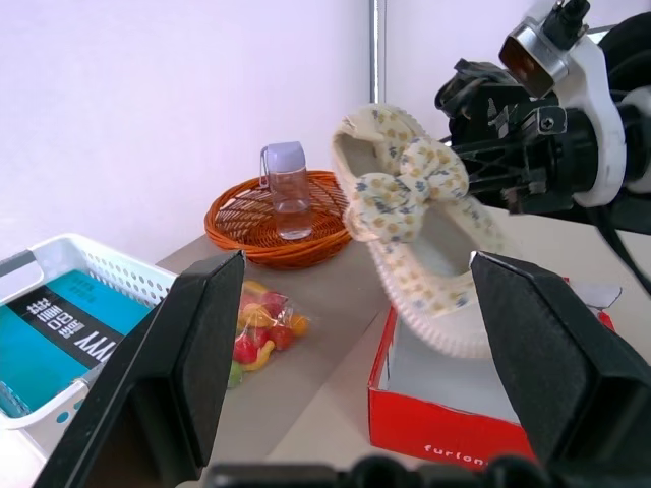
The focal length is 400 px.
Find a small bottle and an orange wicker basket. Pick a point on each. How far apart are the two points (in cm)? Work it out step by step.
Small bottle: pixel (288, 185), depth ≈ 55.5 cm
Orange wicker basket: pixel (268, 215), depth ≈ 64.8 cm
Gap in the image plane ≈ 5.3 cm
Depth gap = 64.8 − 55.5 = 9.3 cm
Total distance = √(gap in the image plane² + depth gap²) = √(5.3² + 9.3²) = 10.7 cm
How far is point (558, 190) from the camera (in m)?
0.23
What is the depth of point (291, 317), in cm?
43.5
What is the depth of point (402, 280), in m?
0.24
